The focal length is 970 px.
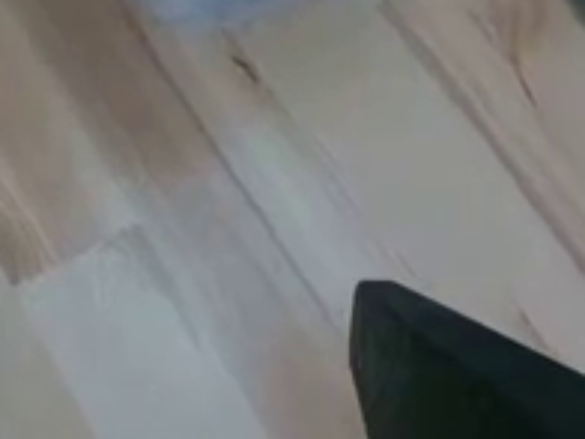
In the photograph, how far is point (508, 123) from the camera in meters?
0.338

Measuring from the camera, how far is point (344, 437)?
29.3 centimetres

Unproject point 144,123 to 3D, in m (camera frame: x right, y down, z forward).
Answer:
(-0.048, -0.031, 0.310)

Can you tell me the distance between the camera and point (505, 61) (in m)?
0.346

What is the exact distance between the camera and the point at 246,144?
315 millimetres

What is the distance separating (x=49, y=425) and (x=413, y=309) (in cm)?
19.7

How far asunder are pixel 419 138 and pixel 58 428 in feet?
0.483

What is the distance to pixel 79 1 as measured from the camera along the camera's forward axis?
0.318 meters

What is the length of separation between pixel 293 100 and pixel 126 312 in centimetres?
9.0

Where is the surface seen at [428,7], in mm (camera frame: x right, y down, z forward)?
(45, -73, 346)

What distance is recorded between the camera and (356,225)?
314 millimetres

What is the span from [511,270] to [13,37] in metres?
0.174

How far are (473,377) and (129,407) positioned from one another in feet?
0.686

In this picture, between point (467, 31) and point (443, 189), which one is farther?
point (467, 31)

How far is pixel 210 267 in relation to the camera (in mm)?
299

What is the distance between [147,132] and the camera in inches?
12.16

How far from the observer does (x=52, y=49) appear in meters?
0.311

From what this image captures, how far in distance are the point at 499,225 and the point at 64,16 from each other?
15.5 cm

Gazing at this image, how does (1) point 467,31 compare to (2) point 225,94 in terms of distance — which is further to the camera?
(1) point 467,31

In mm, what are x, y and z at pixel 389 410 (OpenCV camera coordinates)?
(9, 19, 101)
